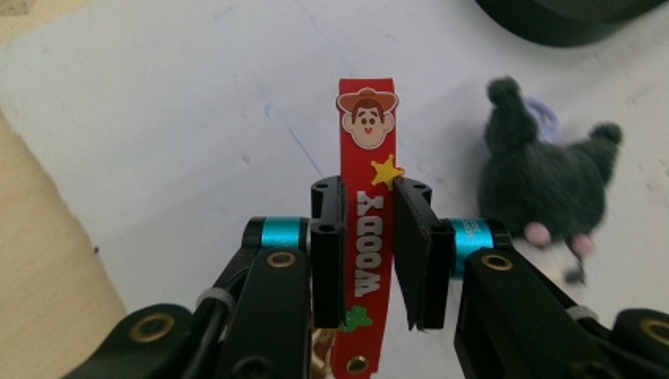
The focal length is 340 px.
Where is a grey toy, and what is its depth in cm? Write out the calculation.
Position in the image: (545, 179)
Endpoints: (491, 153), (607, 183)
Span in pixels = sqrt((607 - 491)^2 + (183 - 153)^2) = 120 px
Real span: about 6.1 cm
Depth = focal length * real span / span in pixels = 340 * 6.1 / 120 = 17.3 cm
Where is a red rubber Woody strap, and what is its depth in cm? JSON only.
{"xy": [368, 98], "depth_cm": 10.3}
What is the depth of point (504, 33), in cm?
23.2
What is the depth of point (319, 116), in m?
0.214
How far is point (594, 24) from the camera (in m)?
0.210
